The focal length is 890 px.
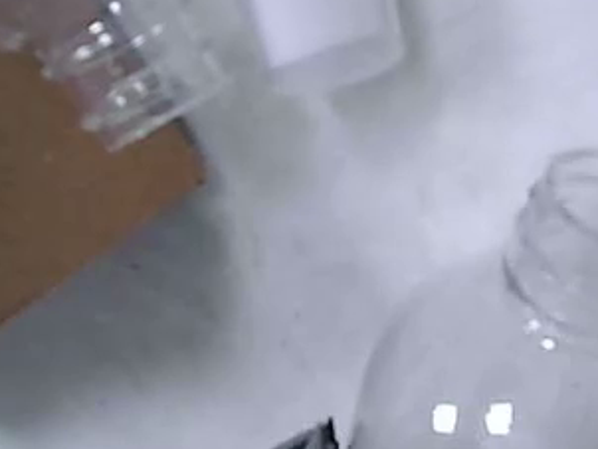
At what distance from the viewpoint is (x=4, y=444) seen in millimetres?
286

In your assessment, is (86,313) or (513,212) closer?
(513,212)

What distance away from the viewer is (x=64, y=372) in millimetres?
238

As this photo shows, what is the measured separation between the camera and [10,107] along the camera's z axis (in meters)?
0.15

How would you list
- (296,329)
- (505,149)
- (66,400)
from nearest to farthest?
(505,149), (296,329), (66,400)

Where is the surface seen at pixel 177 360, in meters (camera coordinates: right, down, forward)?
(-0.027, 0.031, 0.205)

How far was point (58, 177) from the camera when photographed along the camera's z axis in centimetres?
15.2

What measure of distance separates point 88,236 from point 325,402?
5.9cm

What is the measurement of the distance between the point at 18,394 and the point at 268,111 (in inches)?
5.82

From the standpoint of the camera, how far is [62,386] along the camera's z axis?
0.24 m

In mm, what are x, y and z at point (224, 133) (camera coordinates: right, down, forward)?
(-13, -15, 160)

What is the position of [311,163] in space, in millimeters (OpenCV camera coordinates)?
(2, -10, 151)

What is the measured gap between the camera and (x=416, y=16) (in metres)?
0.13

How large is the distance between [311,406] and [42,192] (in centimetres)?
7.0

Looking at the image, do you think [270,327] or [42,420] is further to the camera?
[42,420]

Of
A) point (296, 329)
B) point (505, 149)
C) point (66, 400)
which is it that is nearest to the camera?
point (505, 149)

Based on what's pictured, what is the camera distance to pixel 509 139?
12.6cm

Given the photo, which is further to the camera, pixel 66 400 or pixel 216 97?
pixel 66 400

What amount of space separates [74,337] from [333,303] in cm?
8.8

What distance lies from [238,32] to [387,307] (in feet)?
0.17

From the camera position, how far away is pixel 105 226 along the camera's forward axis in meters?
0.16

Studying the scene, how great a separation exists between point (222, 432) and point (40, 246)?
7.9 cm

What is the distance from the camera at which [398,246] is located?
0.487 ft
